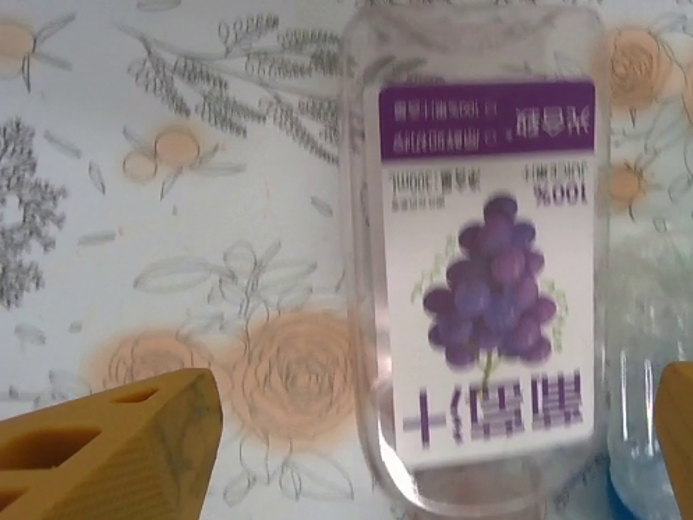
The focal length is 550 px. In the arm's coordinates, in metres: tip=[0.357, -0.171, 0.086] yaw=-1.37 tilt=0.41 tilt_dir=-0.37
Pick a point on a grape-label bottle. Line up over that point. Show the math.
Grape-label bottle: pixel (474, 315)
Where the gripper would land: (401, 321)
Offset right in the image ~ 0.018 m
Offset up in the image ~ -0.001 m
Image right, in the arm's axes = (cos(yaw), sin(yaw)) = (cos(-1.37), sin(-1.37)) = (0.199, -0.980)
Image up, in the arm's axes = (-sin(yaw), cos(yaw)) = (0.980, 0.199)
Move = offset right * image right + offset up * image up = 0.018 * (0.199, -0.980) + (-0.001) * (0.980, 0.199) = (0.003, -0.018) m
Goal = tip + move = (0.357, -0.171) + (0.003, -0.018) = (0.360, -0.189) m
Distance to move = sqrt(0.003**2 + (-0.018)**2) = 0.018 m
Already lined up (within 0.02 m)? 0.018 < 0.02, so yes
